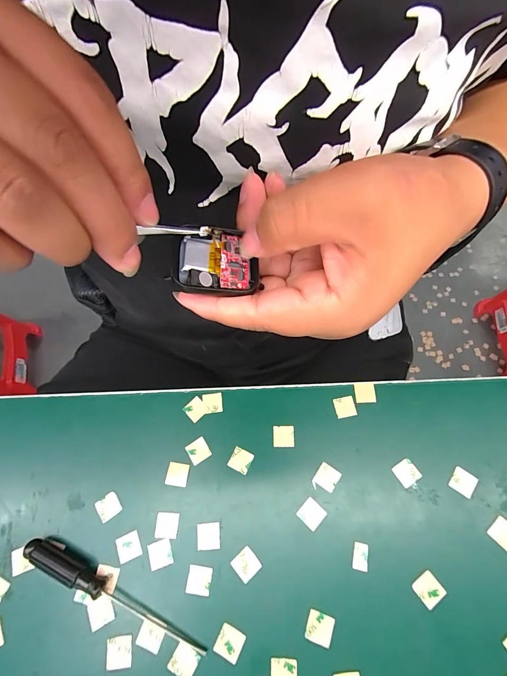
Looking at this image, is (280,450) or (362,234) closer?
(362,234)

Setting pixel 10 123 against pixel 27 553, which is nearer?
pixel 10 123

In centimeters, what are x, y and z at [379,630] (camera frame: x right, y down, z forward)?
(7.8, 18.1, 18.3)

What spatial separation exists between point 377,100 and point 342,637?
0.302m

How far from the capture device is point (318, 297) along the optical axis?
5.49 inches

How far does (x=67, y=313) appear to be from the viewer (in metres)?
1.200

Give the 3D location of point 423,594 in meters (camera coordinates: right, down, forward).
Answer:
(0.107, 0.162, 0.187)

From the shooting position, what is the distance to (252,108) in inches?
6.21

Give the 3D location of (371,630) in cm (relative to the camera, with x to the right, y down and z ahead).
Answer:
(7.3, 18.1, 18.3)

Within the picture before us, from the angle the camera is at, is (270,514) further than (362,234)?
Yes

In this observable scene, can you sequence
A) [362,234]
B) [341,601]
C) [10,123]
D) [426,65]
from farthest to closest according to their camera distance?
[341,601]
[426,65]
[362,234]
[10,123]

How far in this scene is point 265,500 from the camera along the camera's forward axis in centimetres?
21.5

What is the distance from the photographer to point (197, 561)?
0.667 feet

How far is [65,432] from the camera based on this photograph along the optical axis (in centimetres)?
24.6

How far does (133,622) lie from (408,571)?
17.9 centimetres

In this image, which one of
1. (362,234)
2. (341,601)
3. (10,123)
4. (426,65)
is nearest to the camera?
(10,123)

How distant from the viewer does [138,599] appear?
0.644 feet

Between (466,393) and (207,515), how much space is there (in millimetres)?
214

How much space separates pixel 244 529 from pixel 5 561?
165mm

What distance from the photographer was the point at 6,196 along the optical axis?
92mm

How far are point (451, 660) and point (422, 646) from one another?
0.017 m

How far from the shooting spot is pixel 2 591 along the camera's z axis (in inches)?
8.08

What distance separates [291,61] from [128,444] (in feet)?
0.835
